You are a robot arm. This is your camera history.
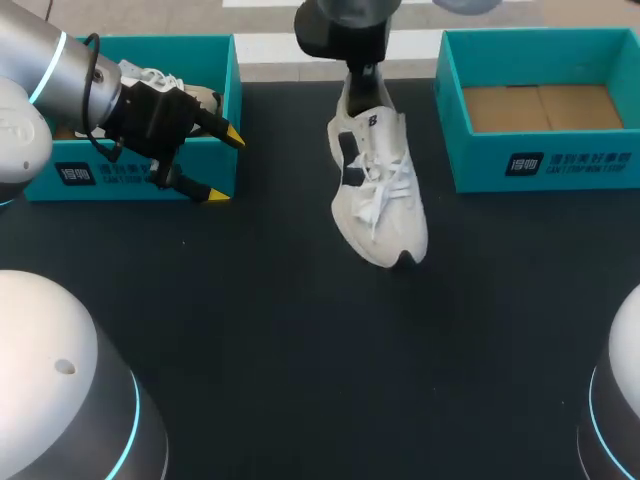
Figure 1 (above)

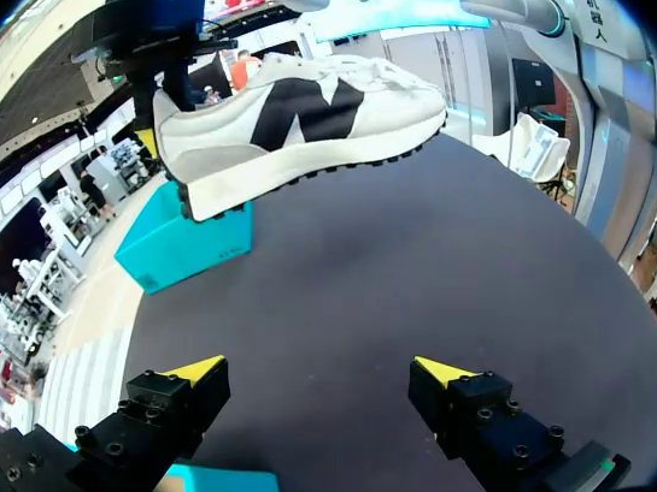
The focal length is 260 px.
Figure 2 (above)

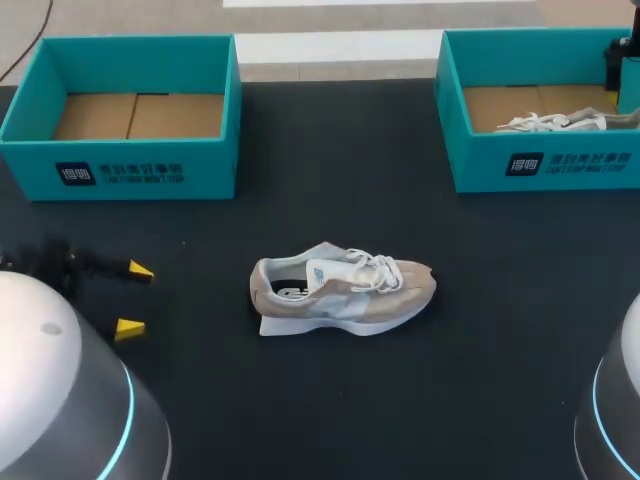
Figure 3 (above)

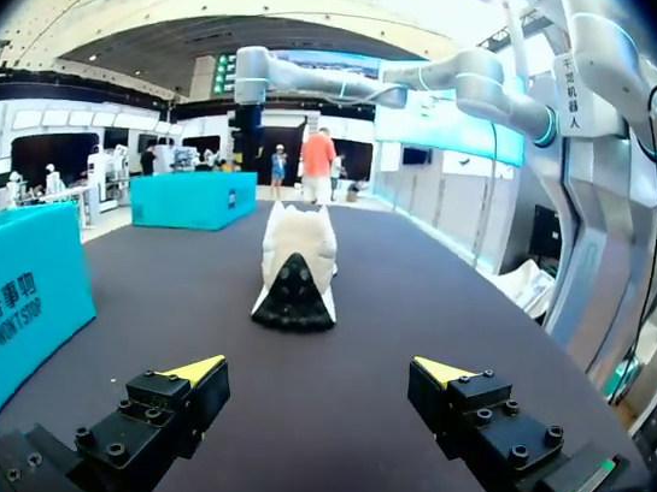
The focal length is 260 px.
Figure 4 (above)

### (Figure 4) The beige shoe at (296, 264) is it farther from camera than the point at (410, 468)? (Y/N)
Y

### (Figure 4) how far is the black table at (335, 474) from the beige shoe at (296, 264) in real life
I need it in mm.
179 mm

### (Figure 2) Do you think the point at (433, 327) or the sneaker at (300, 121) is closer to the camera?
The sneaker at (300, 121)

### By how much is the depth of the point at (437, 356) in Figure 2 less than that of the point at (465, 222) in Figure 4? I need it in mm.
3753 mm

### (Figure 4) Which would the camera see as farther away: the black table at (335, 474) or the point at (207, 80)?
The point at (207, 80)

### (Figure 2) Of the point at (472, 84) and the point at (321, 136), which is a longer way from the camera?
The point at (472, 84)

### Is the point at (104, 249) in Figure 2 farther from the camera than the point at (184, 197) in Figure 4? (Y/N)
Y

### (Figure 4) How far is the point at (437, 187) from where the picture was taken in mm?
5029 mm

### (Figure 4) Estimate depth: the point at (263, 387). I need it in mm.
177 mm

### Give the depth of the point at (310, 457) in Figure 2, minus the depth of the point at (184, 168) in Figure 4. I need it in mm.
-6256 mm

